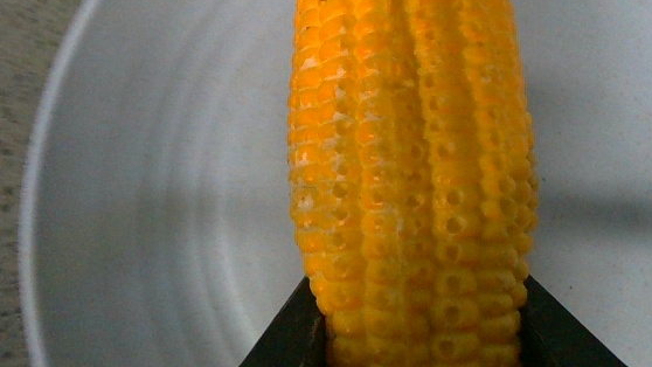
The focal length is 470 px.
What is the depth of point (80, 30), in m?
0.112
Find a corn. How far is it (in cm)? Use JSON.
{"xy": [414, 181], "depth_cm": 7.3}
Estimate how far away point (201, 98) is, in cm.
12.8
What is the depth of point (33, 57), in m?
0.146
